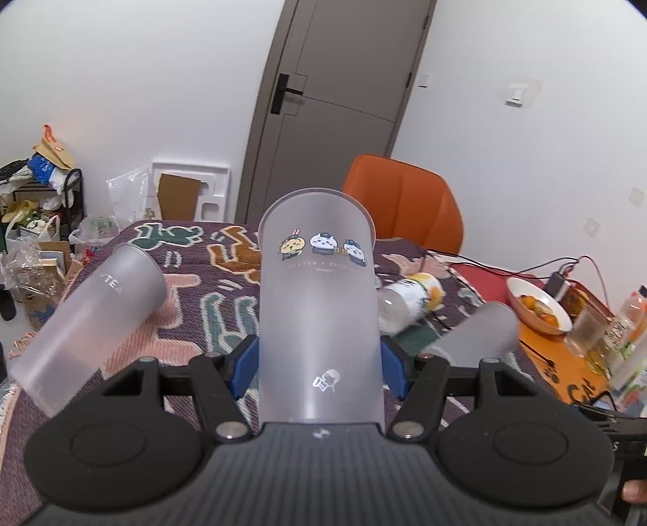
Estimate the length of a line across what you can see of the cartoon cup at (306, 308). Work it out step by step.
True span ≈ 5.4 cm
Edges: (259, 308), (376, 308)
Span in the image = 376 - 259 = 117 px
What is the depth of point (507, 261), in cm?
101.9
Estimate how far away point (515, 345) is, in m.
0.36
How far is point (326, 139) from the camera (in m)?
1.65
